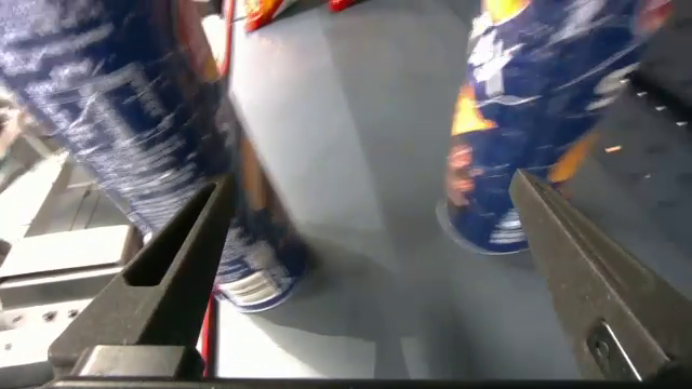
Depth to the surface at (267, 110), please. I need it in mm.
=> The depth is 362 mm.
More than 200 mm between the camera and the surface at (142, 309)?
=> no
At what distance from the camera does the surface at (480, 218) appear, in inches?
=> Close to 7.8 in.
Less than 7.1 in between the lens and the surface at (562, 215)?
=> yes
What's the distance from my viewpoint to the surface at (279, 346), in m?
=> I'd estimate 0.207 m.
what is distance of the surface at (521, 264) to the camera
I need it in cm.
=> 22.1 cm or so.
